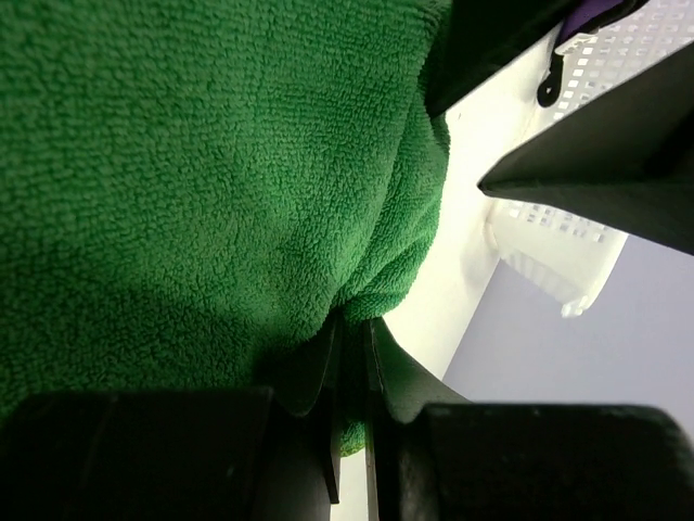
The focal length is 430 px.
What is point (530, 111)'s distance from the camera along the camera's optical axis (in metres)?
0.368

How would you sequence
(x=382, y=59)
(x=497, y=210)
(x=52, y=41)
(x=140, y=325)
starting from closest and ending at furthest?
(x=52, y=41) → (x=140, y=325) → (x=382, y=59) → (x=497, y=210)

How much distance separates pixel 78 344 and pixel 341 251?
0.058 m

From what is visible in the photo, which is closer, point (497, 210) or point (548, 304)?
point (497, 210)

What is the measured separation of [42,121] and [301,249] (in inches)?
2.13

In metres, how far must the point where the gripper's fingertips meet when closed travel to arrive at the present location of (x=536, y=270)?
0.311

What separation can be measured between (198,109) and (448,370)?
0.651 m

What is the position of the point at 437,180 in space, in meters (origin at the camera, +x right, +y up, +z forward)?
(0.023, 0.024, 0.120)

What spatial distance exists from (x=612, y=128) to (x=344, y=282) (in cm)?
6.9

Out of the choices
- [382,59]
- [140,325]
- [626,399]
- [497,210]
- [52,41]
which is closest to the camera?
[52,41]

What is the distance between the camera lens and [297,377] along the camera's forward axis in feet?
0.282

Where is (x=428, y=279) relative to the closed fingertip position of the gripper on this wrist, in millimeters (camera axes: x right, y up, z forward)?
(51, 10, 140)

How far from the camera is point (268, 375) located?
0.097 meters

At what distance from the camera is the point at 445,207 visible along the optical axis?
253 millimetres

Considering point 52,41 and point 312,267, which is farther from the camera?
point 312,267

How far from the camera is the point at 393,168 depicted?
0.354ft

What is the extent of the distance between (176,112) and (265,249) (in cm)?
3.3

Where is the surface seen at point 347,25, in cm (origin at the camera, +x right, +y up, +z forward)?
(-0.2, 4.5, 7.8)

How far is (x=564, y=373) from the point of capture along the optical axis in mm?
620

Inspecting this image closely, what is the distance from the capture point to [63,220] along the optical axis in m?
0.051

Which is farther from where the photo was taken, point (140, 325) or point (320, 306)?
point (320, 306)

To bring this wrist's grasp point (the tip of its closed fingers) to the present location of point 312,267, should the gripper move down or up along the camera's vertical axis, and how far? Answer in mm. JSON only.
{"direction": "up", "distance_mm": 18}

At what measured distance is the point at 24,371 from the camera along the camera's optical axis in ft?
0.175

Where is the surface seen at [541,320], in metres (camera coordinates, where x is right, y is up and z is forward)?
(0.283, -0.081, 0.647)

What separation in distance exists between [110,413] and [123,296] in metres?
0.033

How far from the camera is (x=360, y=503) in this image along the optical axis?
40.6cm

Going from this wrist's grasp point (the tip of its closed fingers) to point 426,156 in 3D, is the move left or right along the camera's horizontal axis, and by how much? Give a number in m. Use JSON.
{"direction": "right", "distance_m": 0.020}
